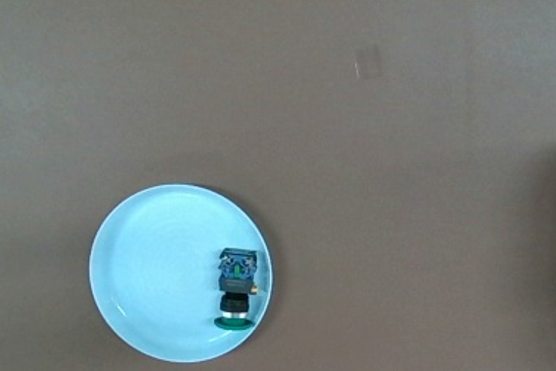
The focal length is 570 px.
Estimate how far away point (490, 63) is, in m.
0.537
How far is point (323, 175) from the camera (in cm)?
56.2
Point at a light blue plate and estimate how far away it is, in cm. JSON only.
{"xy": [157, 247], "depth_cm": 57.6}
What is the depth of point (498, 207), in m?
0.562
